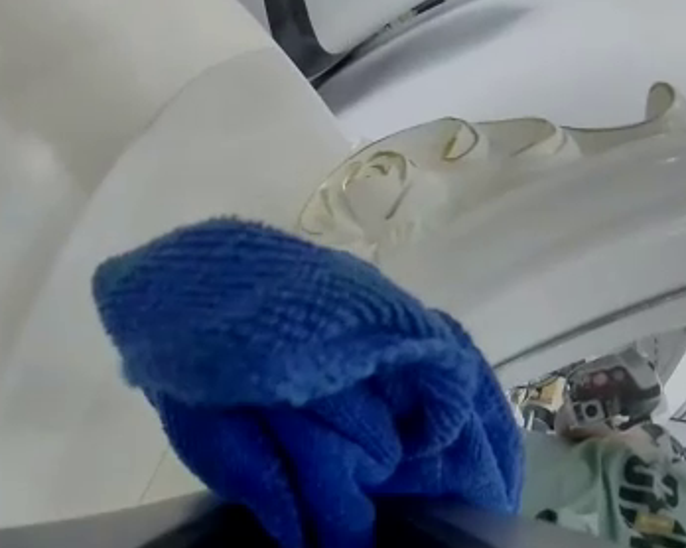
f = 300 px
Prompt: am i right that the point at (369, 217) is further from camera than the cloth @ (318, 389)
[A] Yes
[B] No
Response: [A]

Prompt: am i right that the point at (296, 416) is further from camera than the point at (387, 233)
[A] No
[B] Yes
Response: [A]

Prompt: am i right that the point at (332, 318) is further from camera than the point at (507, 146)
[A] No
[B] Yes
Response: [A]

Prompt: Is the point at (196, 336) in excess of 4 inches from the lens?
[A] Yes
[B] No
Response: [B]

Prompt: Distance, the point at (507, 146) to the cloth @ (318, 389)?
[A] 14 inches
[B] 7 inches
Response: [B]

